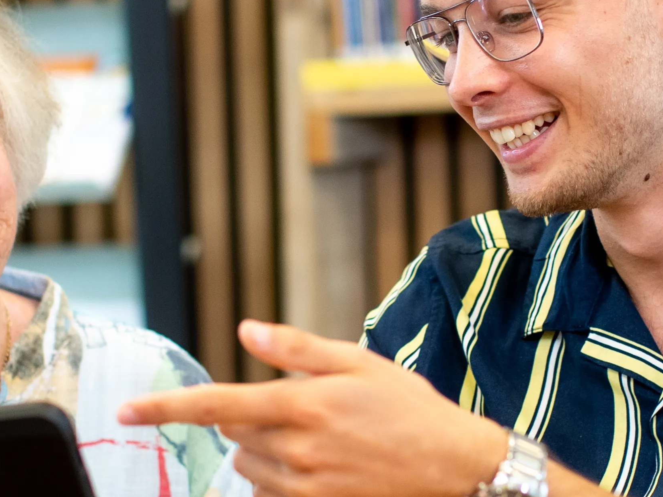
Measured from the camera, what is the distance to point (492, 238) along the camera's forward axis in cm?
189

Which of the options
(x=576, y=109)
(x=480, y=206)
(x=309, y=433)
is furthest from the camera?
(x=480, y=206)

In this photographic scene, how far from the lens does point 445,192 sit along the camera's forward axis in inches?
137

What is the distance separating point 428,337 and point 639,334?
23 centimetres

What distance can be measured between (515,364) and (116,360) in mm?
470

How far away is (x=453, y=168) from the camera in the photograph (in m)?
3.49

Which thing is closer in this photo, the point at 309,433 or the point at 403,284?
the point at 309,433

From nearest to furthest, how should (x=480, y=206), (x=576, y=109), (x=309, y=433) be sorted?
(x=309, y=433) → (x=576, y=109) → (x=480, y=206)

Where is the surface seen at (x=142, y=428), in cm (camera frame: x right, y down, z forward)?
(-21, 20, 196)

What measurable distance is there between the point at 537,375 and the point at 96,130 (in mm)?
1683

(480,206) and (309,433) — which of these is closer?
(309,433)

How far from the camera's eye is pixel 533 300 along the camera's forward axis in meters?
1.79

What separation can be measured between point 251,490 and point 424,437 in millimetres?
721

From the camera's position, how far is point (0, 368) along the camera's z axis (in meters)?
2.01

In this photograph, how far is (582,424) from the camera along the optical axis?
1.73 meters

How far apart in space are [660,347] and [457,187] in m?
1.78

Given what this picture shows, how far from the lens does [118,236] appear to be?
148 inches

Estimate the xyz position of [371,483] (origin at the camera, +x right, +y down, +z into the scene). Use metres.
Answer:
(0.03, 0.17, 1.26)

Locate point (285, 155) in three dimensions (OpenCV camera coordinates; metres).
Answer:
(-0.08, -0.17, 3.26)

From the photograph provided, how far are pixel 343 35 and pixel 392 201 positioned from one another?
0.40m

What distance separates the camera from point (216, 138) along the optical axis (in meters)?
3.65

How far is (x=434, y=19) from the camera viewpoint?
179 centimetres

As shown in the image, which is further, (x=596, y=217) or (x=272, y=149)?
(x=272, y=149)
